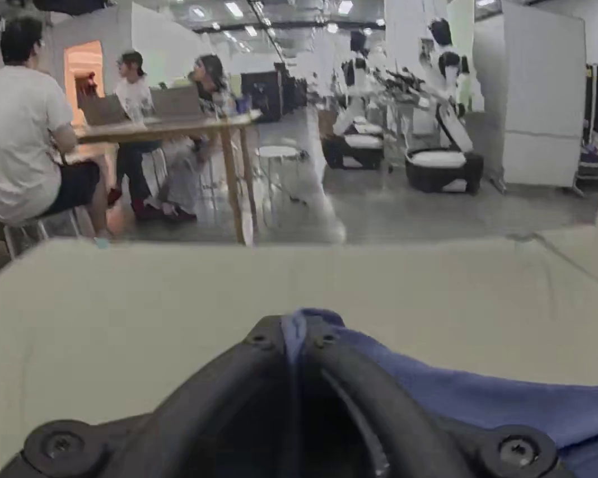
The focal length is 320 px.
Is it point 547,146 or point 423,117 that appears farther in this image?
point 423,117

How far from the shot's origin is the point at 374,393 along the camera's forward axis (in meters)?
0.08

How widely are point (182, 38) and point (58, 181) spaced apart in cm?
763.7

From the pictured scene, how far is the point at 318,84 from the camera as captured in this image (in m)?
7.14

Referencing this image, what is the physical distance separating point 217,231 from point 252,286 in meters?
1.46

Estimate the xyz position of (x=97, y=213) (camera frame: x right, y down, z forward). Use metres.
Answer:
(-1.126, -0.105, 1.553)

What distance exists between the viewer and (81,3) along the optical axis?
4142mm

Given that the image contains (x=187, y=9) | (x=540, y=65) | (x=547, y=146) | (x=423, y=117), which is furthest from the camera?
(x=187, y=9)

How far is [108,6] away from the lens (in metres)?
4.64

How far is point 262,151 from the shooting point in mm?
2236

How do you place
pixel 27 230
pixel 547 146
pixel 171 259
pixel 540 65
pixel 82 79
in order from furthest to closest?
pixel 82 79 → pixel 547 146 → pixel 540 65 → pixel 27 230 → pixel 171 259

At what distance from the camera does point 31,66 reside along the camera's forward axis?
920mm

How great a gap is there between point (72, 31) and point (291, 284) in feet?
25.48

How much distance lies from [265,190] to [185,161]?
0.82 meters

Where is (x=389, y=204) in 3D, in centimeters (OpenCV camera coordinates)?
(73.5, -26.8, 249.8)

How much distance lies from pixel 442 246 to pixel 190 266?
0.67 metres

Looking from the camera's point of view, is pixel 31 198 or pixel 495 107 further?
pixel 495 107

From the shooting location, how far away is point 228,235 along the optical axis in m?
2.04

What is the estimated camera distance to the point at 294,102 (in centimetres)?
735.0

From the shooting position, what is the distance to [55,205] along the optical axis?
3.791 ft

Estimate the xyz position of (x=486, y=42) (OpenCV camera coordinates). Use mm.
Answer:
(1965, -1916, 2464)

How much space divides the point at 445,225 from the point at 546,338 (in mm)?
1709

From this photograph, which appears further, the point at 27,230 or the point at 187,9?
the point at 187,9
